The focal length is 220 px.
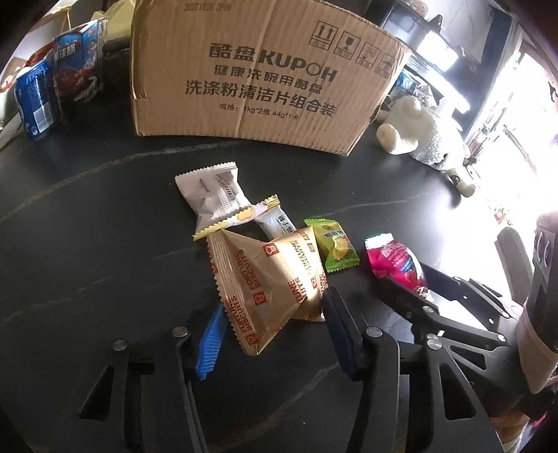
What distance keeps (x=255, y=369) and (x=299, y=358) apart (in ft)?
0.094

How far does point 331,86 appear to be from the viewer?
147mm

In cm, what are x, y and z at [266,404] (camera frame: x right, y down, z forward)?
(-0.6, 10.0, 9.9)

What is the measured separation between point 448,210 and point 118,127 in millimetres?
493

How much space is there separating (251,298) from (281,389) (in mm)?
66

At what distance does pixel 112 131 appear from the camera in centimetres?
16.2

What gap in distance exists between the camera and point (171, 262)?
0.125m

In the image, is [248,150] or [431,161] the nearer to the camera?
[248,150]

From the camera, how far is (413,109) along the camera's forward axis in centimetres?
26.5

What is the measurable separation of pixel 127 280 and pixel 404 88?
0.657 meters

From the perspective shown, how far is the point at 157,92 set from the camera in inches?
4.95

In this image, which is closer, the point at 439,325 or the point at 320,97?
the point at 439,325

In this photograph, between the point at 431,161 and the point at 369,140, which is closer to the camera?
the point at 369,140

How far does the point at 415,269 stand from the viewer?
14.3 centimetres

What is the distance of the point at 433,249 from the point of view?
0.692 ft

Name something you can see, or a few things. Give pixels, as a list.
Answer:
- black marble-veined counter (87, 244)

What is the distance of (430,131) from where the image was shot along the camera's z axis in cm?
26.5

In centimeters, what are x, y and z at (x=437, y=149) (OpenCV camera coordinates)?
(29.5, -16.0, 28.5)
